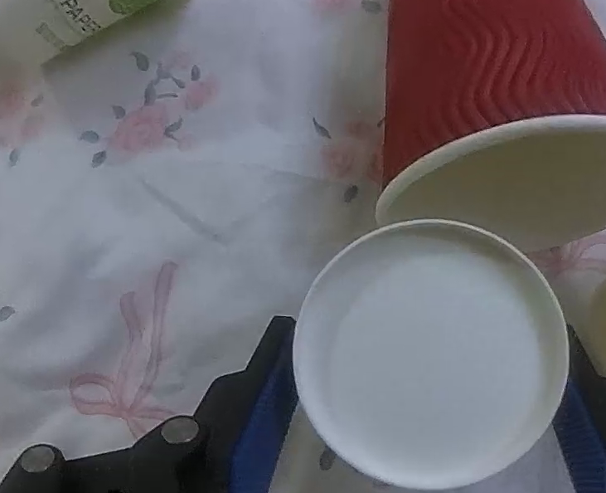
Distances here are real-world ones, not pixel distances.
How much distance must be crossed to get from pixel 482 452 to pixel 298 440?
0.09m

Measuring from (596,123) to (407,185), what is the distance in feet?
0.16

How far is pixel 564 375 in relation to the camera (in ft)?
0.29

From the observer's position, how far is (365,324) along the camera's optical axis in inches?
3.85

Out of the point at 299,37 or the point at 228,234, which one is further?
the point at 299,37

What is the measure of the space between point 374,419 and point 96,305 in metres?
0.12

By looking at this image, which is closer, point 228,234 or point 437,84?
point 437,84

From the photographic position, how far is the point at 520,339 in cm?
9.1

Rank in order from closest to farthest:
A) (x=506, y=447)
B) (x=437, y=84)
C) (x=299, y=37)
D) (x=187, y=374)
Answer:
(x=506, y=447) → (x=437, y=84) → (x=187, y=374) → (x=299, y=37)

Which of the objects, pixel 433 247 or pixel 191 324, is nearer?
pixel 433 247

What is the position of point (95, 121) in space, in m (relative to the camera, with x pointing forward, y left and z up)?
(0.194, 0.087, 0.048)

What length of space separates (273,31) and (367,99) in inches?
2.03

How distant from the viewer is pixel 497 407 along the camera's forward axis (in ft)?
0.29

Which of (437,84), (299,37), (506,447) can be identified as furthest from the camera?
(299,37)

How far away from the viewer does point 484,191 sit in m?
0.13

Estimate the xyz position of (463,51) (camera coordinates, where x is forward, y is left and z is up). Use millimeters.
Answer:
(119, -40, 50)

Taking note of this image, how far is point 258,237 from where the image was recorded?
17.7cm

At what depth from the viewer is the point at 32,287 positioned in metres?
0.17

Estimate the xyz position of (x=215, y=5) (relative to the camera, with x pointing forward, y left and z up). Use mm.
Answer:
(206, 43, 103)

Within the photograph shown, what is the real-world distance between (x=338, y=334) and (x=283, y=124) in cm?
11.0

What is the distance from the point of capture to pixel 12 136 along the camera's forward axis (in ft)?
0.64

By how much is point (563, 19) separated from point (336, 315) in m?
0.10

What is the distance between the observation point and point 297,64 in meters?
0.20
